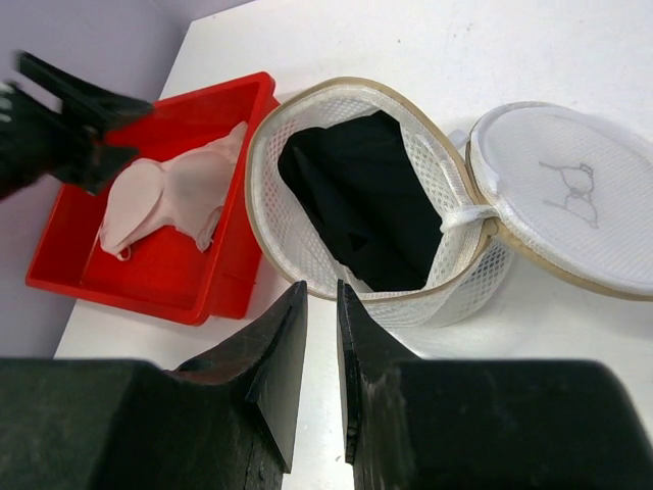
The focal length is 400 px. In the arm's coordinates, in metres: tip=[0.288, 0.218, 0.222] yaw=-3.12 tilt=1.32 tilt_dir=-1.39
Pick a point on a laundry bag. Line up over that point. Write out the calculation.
Laundry bag: at (549, 186)
Going straight down, the gripper lands at: (476, 356)
Error right in the image ≈ 0.078 m
Error up in the image ≈ 0.089 m
Image right, in the arm's axes = (cos(yaw), sin(yaw)) = (cos(-3.12), sin(-3.12)) = (-1.000, -0.022)
Image up, in the arm's axes = (-sin(yaw), cos(yaw)) = (0.022, -1.000)
Move = error right · image right + error up · image up = 0.078 · (-1.000, -0.022) + 0.089 · (0.022, -1.000) = (-0.076, -0.091) m
New position = tip + move = (0.288, 0.218) + (-0.076, -0.091) = (0.212, 0.127) m
Length of the move = √((-0.076)² + (-0.091)²) = 0.119 m
Already lined up (within 0.02 m)? 0.119 ≥ 0.02, so no
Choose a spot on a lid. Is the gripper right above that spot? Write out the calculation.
Lid: at (588, 237)
Going straight down, the gripper lands at: (476, 356)
Error right in the image ≈ 0.091 m
Error up in the image ≈ 0.051 m
Image right, in the arm's axes = (cos(yaw), sin(yaw)) = (cos(-3.12), sin(-3.12)) = (-1.000, -0.022)
Image up, in the arm's axes = (-sin(yaw), cos(yaw)) = (0.022, -1.000)
Move = error right · image right + error up · image up = 0.091 · (-1.000, -0.022) + 0.051 · (0.022, -1.000) = (-0.090, -0.053) m
New position = tip + move = (0.288, 0.218) + (-0.090, -0.053) = (0.198, 0.165) m
Length of the move = √((-0.090)² + (-0.053)²) = 0.104 m
Lined up (within 0.02 m)? 0.104 ≥ 0.02, so no
